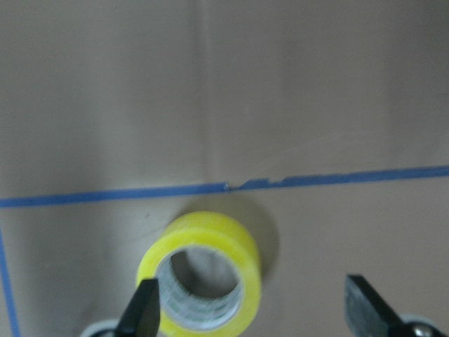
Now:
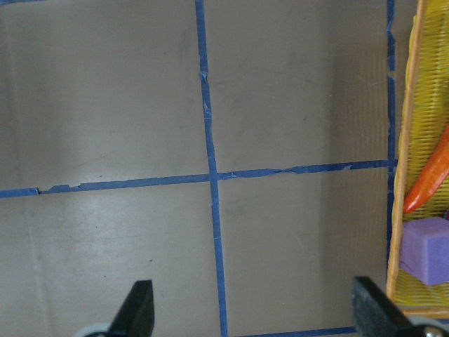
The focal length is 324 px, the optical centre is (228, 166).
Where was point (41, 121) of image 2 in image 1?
[237, 92]
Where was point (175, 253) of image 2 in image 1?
[410, 274]
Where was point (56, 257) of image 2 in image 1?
hidden
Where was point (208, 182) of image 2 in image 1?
out of view
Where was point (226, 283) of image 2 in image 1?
out of view
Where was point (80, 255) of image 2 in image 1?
[277, 273]
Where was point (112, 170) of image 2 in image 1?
[331, 159]
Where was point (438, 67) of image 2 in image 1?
out of view
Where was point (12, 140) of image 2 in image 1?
[197, 119]
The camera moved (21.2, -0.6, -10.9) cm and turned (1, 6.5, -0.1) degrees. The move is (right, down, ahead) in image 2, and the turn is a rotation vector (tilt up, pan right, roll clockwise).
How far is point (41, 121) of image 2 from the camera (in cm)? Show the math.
Match in image 1: (237, 92)
Lens distortion: small
With the camera's turn undone = (237, 92) rotated by (-1, -6.5, 0.1) degrees = (200, 98)
Parallax in x = 200 − 41 = 159 px
Pixels from centre = 200 − 228 = -28 px
Depth = (focal length × move right − pixels from centre × move ahead) / parallax = (324 × 21.2 − (-28) × (-10.9)) / 159 = (6868.8 − 305.2) / 159 = 6563.6 / 159 = 41.3 cm
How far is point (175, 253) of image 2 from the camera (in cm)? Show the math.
Match in image 1: (410, 274)
Lens distortion: small
With the camera's turn undone = (410, 274) rotated by (-1, -6.5, 0.1) degrees = (365, 275)
Parallax in x = 365 − 175 = 190 px
Pixels from centre = 365 − 228 = 137 px
Depth = (focal length × move right − pixels from centre × move ahead) / parallax = (324 × 21.2 − 137 × (-10.9)) / 190 = (6868.8 − (-1493.3)) / 190 = 8362.1 / 190 = 44.0 cm
